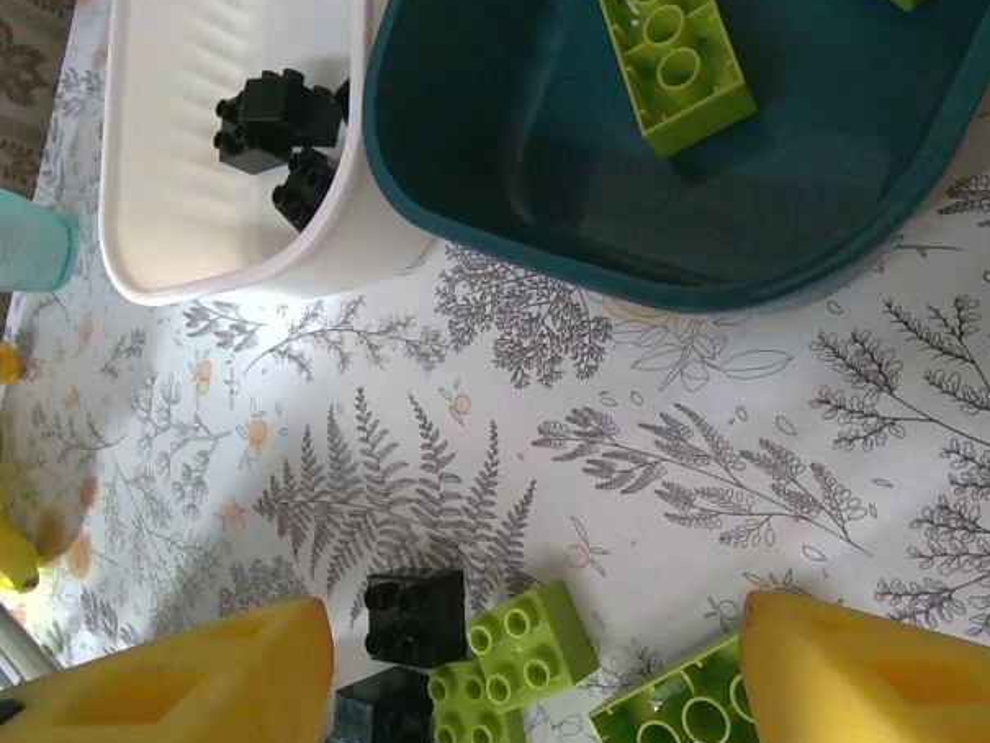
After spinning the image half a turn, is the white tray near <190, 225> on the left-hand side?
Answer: no
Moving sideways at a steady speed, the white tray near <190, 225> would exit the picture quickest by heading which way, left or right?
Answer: left
